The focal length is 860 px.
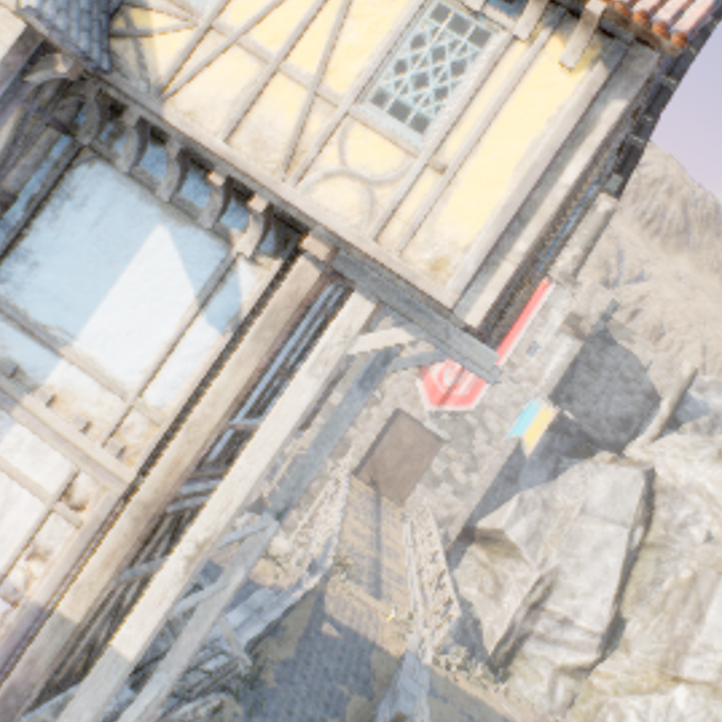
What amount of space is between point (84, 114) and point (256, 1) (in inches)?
85.3

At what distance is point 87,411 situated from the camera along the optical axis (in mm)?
8572

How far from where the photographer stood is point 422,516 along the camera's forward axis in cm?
3913

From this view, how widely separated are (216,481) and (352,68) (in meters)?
4.96

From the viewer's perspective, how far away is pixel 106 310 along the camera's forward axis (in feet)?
28.3

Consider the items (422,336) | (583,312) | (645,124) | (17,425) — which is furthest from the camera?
(583,312)

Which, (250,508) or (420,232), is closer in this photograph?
(420,232)

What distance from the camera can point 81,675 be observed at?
35.9 ft

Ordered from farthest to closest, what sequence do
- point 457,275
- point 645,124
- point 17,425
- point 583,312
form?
point 583,312 → point 645,124 → point 17,425 → point 457,275

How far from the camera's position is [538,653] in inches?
1567

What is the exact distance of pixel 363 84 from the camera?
769 cm

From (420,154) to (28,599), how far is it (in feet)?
18.0

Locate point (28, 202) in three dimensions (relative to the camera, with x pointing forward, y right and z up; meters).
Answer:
(8.84, -3.28, 1.62)

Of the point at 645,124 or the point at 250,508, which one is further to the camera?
the point at 250,508

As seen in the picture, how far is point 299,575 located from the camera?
2303 cm

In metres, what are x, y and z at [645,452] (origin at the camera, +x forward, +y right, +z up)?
(44.62, 15.17, -4.73)

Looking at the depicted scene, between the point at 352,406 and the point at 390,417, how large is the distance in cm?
3245

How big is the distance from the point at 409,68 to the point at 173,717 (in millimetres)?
10205

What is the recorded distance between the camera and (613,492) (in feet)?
141

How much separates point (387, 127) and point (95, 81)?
2897 mm

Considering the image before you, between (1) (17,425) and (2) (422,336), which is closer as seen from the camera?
(2) (422,336)

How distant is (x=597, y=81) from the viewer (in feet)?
24.0

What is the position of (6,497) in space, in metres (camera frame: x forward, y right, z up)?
(8.64, -3.31, -1.26)
